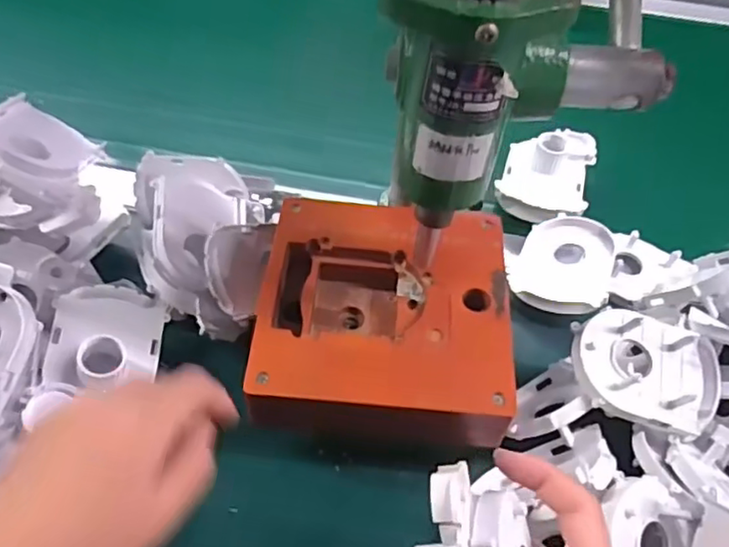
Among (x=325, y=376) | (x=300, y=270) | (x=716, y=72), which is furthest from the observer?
(x=716, y=72)

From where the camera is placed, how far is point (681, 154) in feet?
3.936

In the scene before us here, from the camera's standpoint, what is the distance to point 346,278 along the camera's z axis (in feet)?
1.414

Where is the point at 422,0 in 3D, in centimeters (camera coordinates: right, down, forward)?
(2.1, -9.8, 22.8)

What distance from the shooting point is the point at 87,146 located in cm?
45.0

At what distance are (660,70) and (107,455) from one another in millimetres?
282

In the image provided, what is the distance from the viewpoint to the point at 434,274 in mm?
403

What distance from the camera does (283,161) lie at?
207.3 cm

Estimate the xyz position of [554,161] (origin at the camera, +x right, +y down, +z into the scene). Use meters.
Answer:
(0.154, -0.091, 0.517)

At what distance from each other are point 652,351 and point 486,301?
3.98 inches

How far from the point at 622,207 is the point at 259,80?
3.795ft

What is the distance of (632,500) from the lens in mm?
325

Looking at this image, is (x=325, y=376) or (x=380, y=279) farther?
(x=380, y=279)

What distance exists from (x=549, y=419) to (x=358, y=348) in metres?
0.118

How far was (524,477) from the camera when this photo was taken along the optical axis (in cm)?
27.5

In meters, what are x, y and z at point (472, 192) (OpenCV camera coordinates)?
(0.050, -0.038, 0.297)

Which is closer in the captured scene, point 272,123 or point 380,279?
point 380,279

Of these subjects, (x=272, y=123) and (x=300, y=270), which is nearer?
(x=300, y=270)

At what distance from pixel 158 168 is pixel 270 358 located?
185 millimetres

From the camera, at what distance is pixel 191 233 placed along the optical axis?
427 mm

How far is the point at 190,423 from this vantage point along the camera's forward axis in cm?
27.3

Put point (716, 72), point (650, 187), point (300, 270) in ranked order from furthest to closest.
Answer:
point (650, 187) → point (716, 72) → point (300, 270)

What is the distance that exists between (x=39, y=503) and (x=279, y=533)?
161mm
